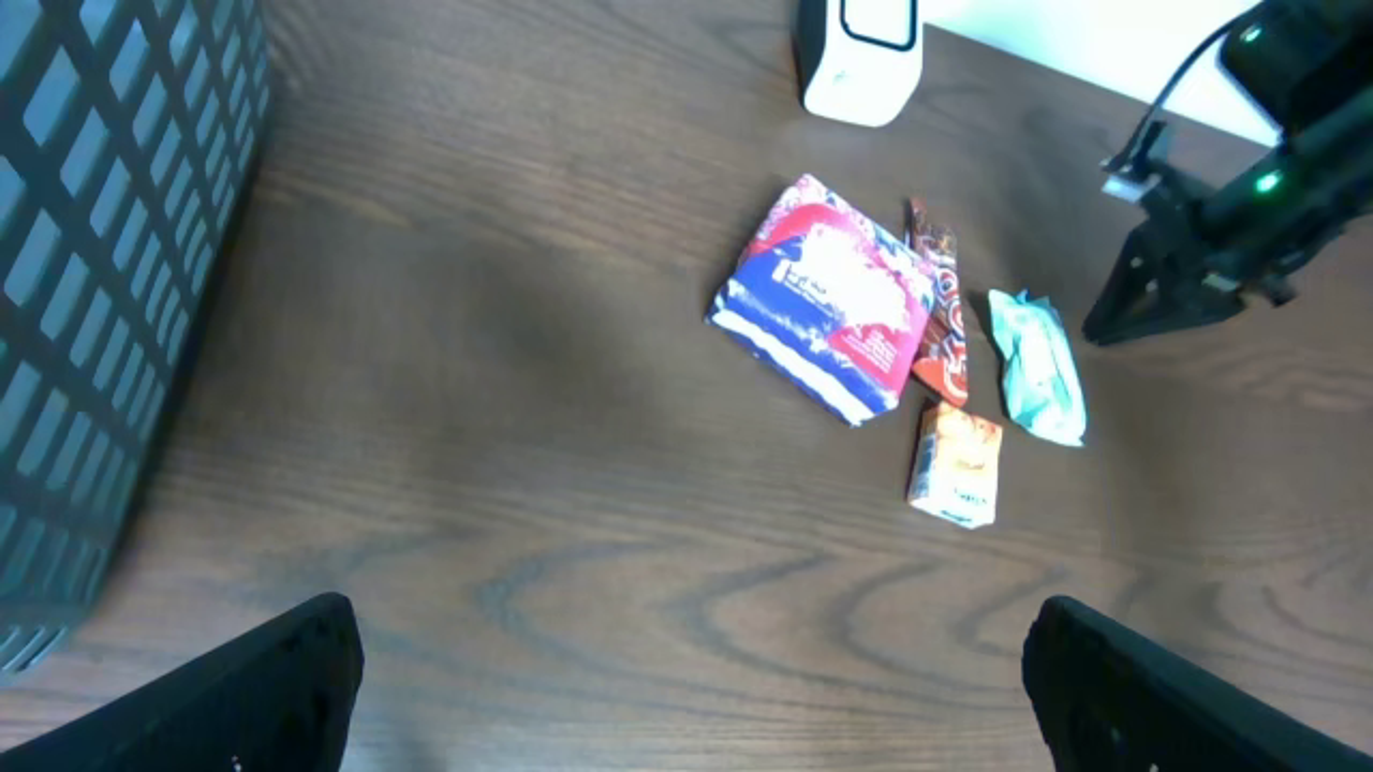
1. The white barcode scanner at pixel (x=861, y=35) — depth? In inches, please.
about 20.6 in
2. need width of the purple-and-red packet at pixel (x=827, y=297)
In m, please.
about 0.137 m
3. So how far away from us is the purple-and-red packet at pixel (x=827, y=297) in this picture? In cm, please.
about 46.3 cm
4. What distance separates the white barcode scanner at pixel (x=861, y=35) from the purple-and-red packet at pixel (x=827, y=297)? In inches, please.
about 8.6 in
